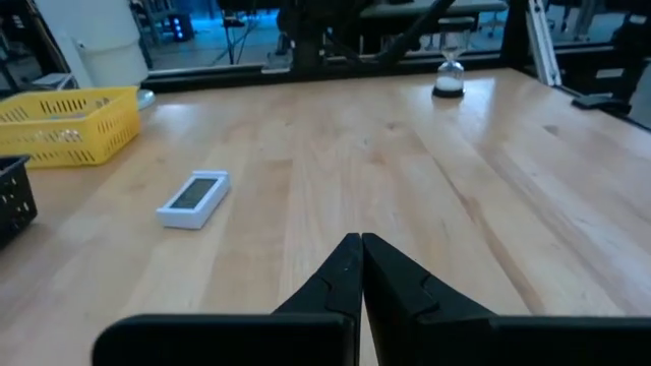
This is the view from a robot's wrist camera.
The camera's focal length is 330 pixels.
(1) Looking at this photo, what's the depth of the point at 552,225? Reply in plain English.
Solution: 9.3 inches from the camera.
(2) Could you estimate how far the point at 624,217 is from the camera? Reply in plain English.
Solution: Somewhere near 9.5 inches.
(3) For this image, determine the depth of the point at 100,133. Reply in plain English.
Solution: Close to 13.8 inches.
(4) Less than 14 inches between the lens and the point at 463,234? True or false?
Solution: true
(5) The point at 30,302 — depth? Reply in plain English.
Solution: Somewhere near 8.1 inches.
